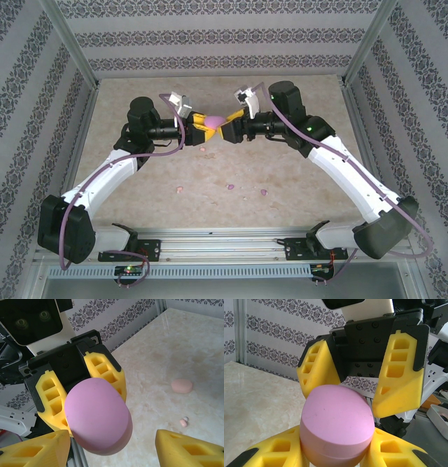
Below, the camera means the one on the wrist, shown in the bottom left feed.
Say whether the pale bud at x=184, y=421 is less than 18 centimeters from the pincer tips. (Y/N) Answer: N
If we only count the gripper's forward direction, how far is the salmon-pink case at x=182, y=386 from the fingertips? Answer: 30.3 centimeters
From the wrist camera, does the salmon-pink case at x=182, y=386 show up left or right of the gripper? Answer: Right
